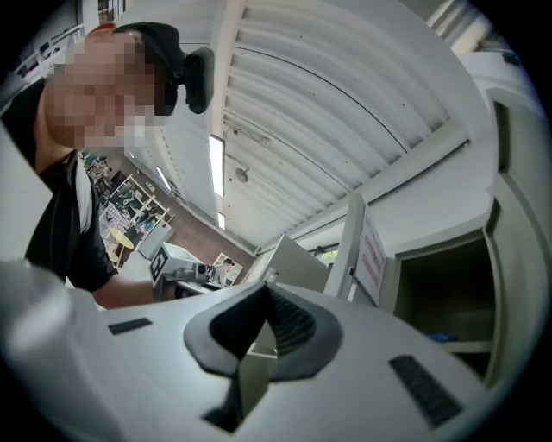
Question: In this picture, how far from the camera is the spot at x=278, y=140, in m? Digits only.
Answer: 1.316

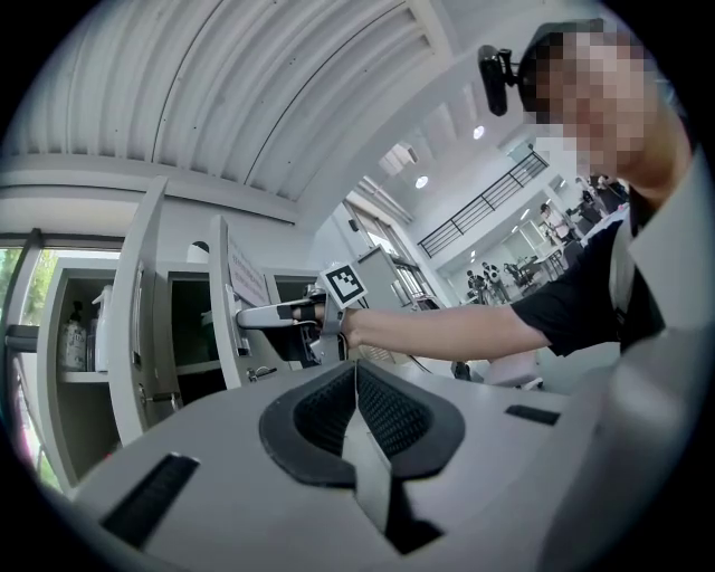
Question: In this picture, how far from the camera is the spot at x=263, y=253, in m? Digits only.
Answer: 1.078

